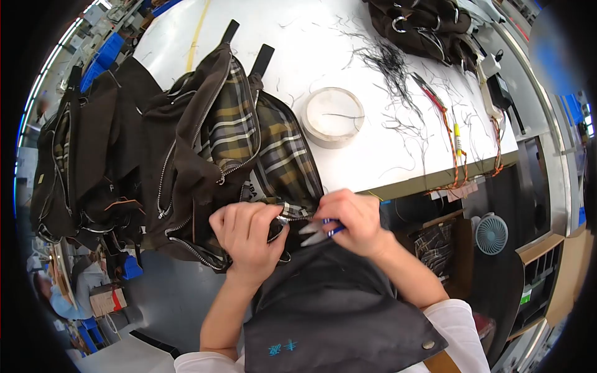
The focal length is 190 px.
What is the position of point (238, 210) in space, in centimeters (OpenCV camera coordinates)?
(-7.3, 2.5, 19.1)

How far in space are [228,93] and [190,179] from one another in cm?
16.9

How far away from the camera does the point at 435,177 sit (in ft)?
0.900

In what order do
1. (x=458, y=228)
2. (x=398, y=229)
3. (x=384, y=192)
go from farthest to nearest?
(x=398, y=229), (x=458, y=228), (x=384, y=192)

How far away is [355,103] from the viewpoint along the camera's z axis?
0.259m

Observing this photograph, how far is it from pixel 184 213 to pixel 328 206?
16.4 centimetres

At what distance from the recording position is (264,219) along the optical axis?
0.187 meters

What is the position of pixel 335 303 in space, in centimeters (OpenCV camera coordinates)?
(4.5, 18.8, 26.5)

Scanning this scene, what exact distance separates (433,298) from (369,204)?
0.713 feet

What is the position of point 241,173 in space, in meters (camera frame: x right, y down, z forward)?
(-0.077, -0.015, 0.215)

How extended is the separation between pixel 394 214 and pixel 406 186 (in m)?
0.735

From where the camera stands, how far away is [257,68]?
0.251 meters

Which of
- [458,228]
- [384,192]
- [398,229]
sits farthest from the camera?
[398,229]

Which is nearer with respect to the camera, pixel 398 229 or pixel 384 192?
pixel 384 192

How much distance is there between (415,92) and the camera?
0.953 feet

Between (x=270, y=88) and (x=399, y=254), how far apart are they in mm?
350

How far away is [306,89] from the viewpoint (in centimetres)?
30.8

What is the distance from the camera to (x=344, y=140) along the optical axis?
0.256 metres

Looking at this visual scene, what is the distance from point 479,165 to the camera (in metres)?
0.267

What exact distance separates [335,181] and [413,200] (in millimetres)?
811

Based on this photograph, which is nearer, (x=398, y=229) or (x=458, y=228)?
(x=458, y=228)

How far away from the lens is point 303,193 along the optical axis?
0.261 m
